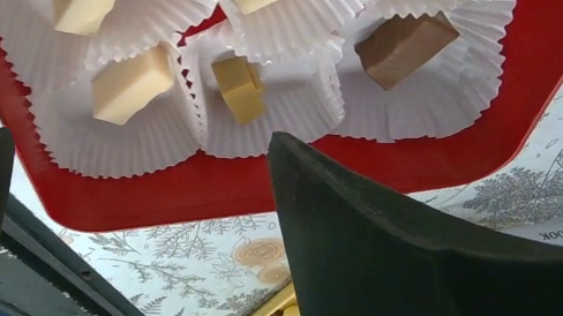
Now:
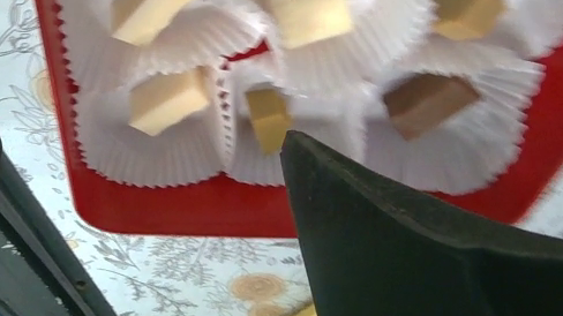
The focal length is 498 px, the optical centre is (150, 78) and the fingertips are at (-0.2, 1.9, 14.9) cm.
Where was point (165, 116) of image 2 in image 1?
[130, 103]
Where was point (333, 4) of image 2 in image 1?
out of view
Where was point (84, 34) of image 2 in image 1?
[26, 31]
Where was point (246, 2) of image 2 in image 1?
out of view
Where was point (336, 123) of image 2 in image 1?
[310, 82]
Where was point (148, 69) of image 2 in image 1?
[99, 59]
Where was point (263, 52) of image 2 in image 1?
[221, 21]
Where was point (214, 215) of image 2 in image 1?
[197, 196]
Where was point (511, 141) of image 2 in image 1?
[494, 74]
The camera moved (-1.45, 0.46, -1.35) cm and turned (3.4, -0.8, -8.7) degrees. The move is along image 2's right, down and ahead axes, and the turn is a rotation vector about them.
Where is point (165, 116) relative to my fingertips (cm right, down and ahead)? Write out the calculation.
Same point in image 1: (130, 103)
Lens distortion: small
With the camera's turn undone = (130, 103) rotated by (-3.4, 0.8, 8.7) degrees = (131, 130)
Disparity in x = 131 - 165 = -34 px
Pixels from centre = 131 - 150 = -19 px
Depth = (focal length * move right - pixels from centre * move ahead) / disparity = (498 * (-1.45) - (-19) * (-1.35)) / (-34) = (-722.1 - 25.65) / (-34) = -747.75 / (-34) = 22.0 cm
Right of the camera = (x - centre x) * depth / focal length = (165 - 150) * 22.0 / 498 = 0.7 cm
Down from the camera = (y - centre y) * depth / focal length = (116 - 78) * 22.0 / 498 = 1.7 cm
From the fingertips = (right, down, depth) - fingertips = (0.7, 1.7, 22.0) - (-0.2, 1.9, 14.9) = (0.9, -0.2, 7.1) cm
Between the fingers? no
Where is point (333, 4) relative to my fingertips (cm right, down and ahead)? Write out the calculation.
Same point in image 1: out of view, so can't triangulate
Depth ≈ 18.2 cm
Right of the camera = (x - centre x) * depth / focal length = (333 - 150) * 18.2 / 498 = 6.7 cm
Down from the camera = (y - centre y) * depth / focal length = (4 - 78) * 18.2 / 498 = -2.7 cm
From the fingertips = (right, down, depth) - fingertips = (6.7, -2.7, 18.2) - (-0.2, 1.9, 14.9) = (6.9, -4.6, 3.3) cm
Between the fingers? no
